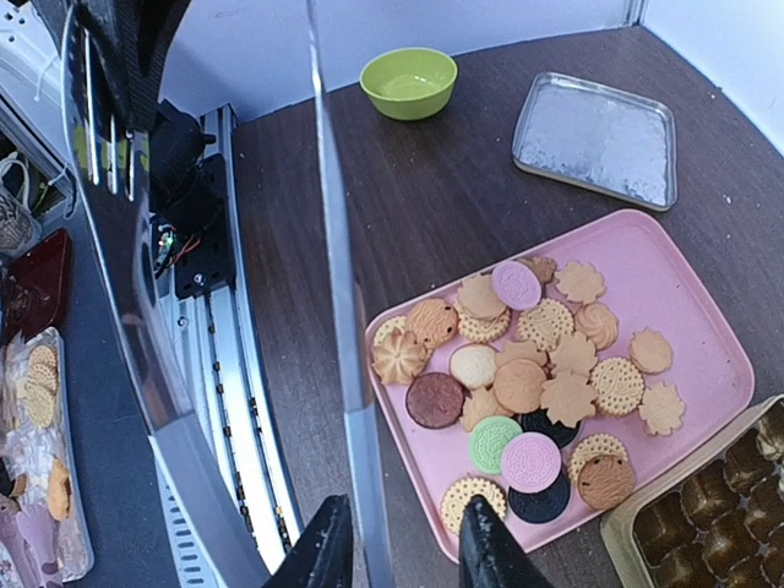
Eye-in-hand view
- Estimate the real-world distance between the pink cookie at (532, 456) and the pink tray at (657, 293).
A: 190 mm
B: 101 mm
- A
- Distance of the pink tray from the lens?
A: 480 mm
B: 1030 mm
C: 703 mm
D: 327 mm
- D
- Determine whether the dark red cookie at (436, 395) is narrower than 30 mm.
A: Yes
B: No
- B
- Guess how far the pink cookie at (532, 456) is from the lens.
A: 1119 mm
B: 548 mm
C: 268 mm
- C
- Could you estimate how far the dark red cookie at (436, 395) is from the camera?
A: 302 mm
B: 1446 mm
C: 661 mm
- A
